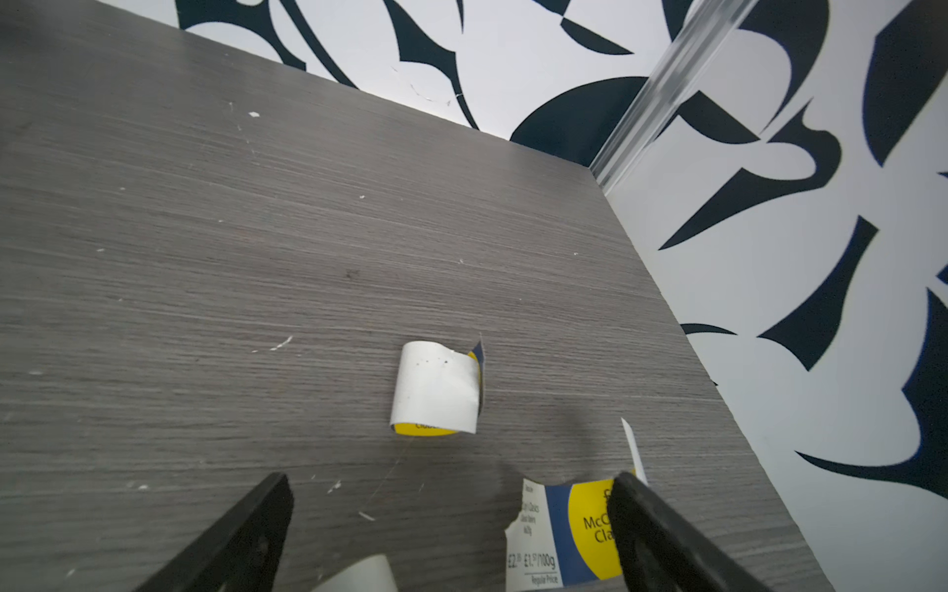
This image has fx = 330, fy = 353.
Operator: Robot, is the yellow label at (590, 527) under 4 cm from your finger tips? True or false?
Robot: false
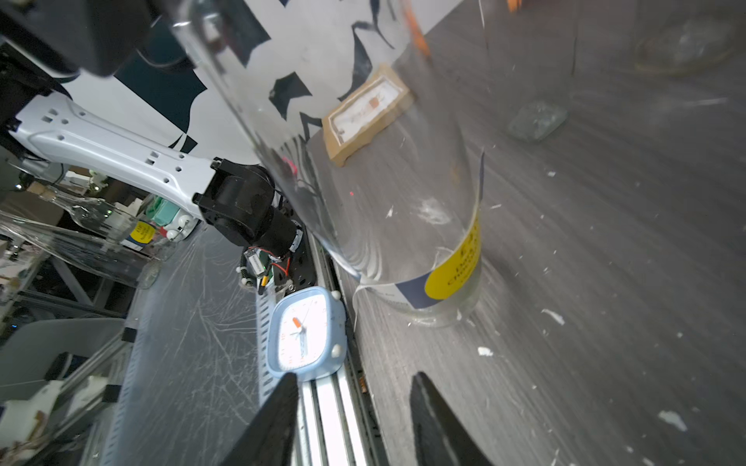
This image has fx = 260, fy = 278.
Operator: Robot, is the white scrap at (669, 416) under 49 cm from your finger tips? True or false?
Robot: true
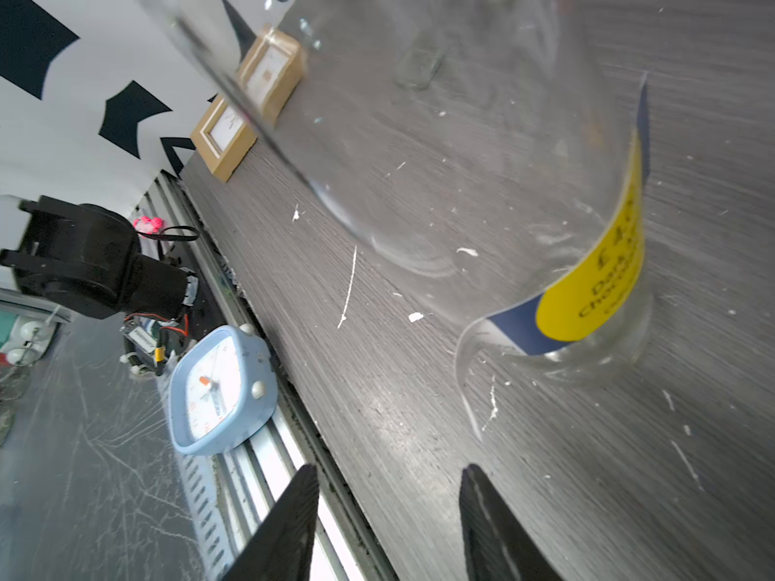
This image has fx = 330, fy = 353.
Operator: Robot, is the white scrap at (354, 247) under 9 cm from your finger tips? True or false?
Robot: false
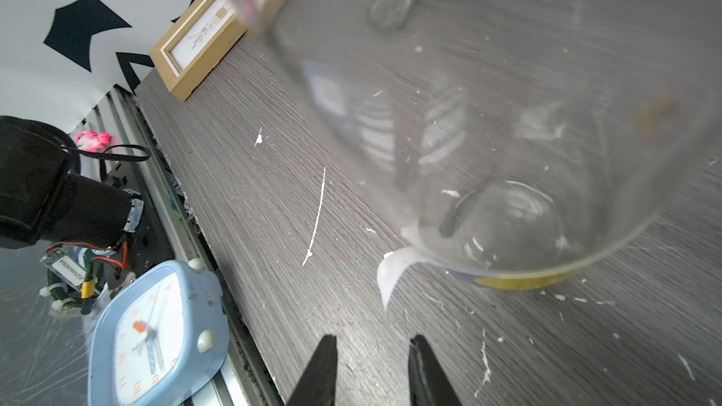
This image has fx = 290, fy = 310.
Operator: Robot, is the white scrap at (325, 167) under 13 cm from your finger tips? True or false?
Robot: false
